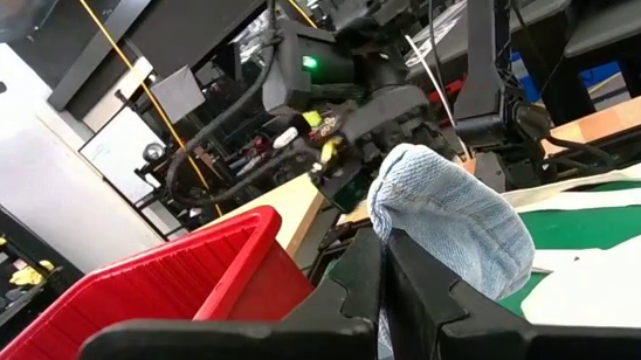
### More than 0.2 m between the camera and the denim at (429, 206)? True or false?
false

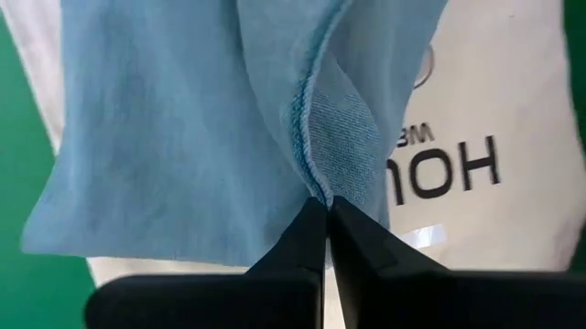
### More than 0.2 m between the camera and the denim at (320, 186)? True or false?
false

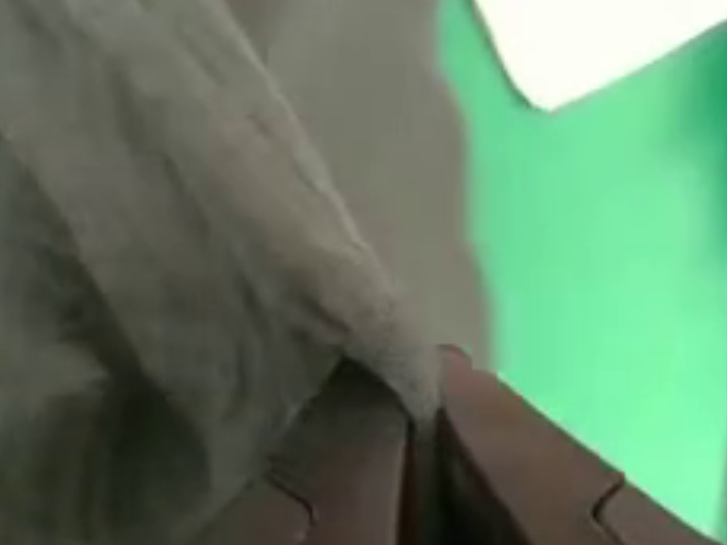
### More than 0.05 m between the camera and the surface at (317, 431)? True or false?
true

